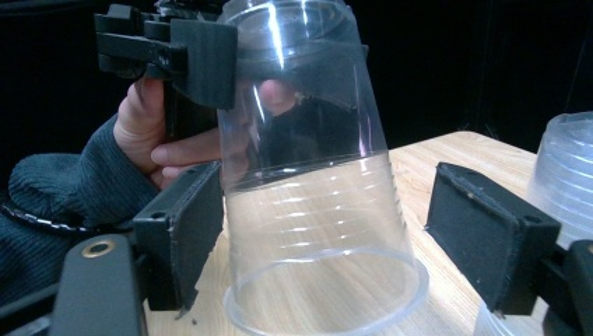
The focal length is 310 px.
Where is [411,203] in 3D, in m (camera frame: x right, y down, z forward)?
(0.150, 0.047, 0.394)

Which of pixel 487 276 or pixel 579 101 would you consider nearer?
pixel 487 276

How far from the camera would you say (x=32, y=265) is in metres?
0.213

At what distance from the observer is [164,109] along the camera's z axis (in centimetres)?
16.1

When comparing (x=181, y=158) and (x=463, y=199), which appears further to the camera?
(x=181, y=158)

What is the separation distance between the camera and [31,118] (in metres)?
0.853

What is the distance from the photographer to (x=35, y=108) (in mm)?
849

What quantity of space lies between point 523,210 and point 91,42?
1051mm

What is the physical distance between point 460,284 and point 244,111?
27.2cm

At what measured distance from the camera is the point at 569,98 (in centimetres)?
105.4

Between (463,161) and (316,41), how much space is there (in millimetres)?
452

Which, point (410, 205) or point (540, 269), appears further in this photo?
point (410, 205)

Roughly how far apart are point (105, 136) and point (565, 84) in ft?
4.584

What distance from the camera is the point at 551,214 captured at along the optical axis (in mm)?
121

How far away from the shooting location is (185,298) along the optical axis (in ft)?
0.233

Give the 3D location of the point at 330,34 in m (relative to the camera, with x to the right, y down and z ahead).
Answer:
(0.011, -0.044, 0.100)

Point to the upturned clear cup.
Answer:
(315, 189)

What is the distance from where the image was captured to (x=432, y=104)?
4.014ft
